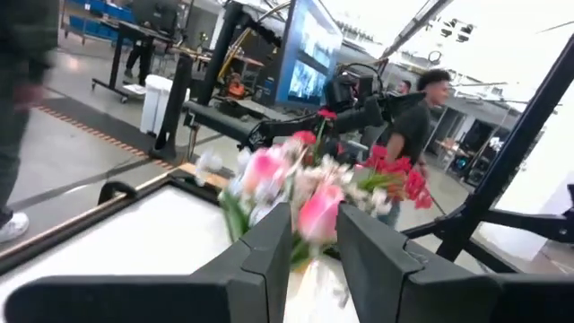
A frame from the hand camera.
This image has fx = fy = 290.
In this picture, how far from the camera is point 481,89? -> about 17.0 feet
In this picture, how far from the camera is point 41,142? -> about 7.7 feet
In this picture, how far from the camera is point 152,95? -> about 10.2 feet
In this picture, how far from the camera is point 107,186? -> about 2.1 feet
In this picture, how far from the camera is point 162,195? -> about 2.4 feet
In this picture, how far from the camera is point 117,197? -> about 2.1 feet
